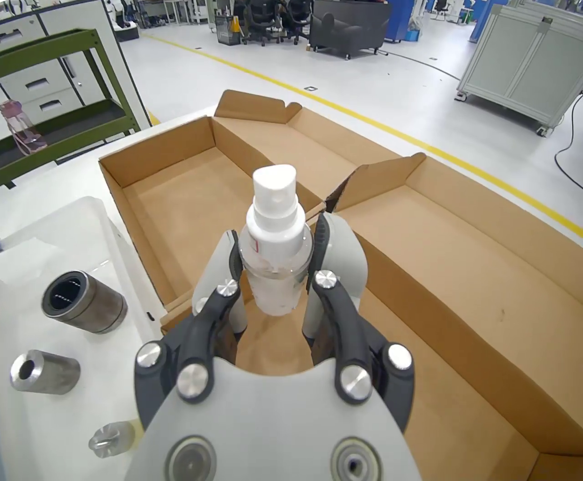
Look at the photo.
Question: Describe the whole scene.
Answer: A two-fingered gripper holds a small clear bottle with a white top above open cardboard boxes. To the left is a white tray with metal cylindrical parts, and a green cart stands beyond it. The background is a bright workspace with a pale floor, a yellow floor line, chairs and a grey cabinet.

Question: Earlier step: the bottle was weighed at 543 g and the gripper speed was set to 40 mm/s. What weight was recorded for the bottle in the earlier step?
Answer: 543 g

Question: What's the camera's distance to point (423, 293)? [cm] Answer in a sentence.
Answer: Along the camera's viewing axis, point (423, 293) is 20.5 centimeters out.

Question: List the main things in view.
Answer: Gripper, spray bottle, cardboard boxes, metal cylinders, white tray, green cart, pink bottle, grey cabinet, chairs

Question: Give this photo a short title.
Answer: Gripper holding a spray bottle

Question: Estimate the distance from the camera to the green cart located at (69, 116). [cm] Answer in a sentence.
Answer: Looking through the camera, the green cart located at (69, 116) is about 97.4 centimeters away.

